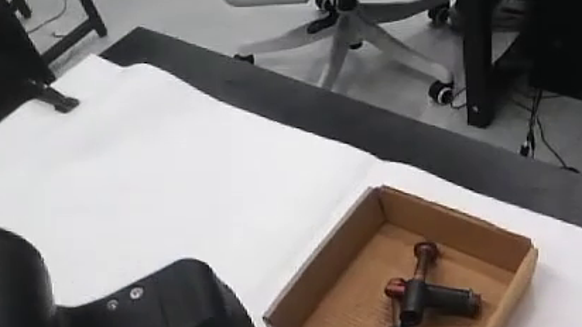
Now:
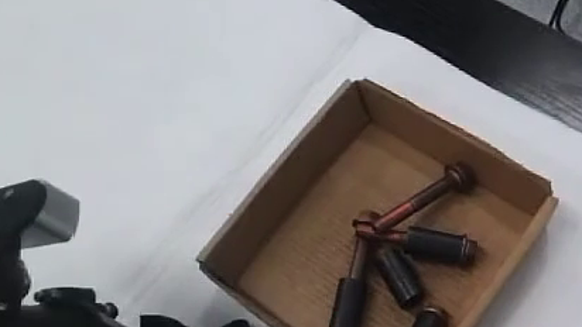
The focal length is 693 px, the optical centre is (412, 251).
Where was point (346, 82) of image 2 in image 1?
[368, 189]
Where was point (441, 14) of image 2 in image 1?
[431, 149]
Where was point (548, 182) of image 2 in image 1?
[529, 239]
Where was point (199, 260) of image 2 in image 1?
[265, 317]
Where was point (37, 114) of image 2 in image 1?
[115, 240]
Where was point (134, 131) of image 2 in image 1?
[197, 245]
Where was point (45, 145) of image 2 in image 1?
[123, 261]
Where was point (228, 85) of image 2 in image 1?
[271, 207]
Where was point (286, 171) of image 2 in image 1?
[327, 252]
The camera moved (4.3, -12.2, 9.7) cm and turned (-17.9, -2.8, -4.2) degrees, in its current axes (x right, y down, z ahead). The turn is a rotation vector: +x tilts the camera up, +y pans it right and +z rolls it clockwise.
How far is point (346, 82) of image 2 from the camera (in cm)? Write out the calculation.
Match in image 1: (368, 189)
Lens distortion: small
With the camera's turn undone = (368, 189) rotated by (17.9, 2.8, 4.2) degrees = (413, -45)
Disparity in y = -45 - 82 = -127 px
Pixels from centre = -45 - 251 = -296 px
Depth = (focal length · move down - pixels from centre · move ahead) / disparity = (693 · (-12.2) - (-296) · 9.7) / (-127) = (-8454.6 - (-2871.2)) / (-127) = -5583.4 / (-127) = 44.0 cm
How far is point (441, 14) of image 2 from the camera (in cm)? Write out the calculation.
Match in image 1: (431, 149)
Lens distortion: small
With the camera's turn undone = (431, 149) rotated by (17.9, 2.8, 4.2) degrees = (486, -88)
Disparity in y = -88 - 14 = -102 px
Pixels from centre = -88 - 251 = -339 px
Depth = (focal length · move down - pixels from centre · move ahead) / disparity = (693 · (-12.2) - (-339) · 9.7) / (-102) = (-8454.6 - (-3288.3)) / (-102) = -5166.3 / (-102) = 50.6 cm
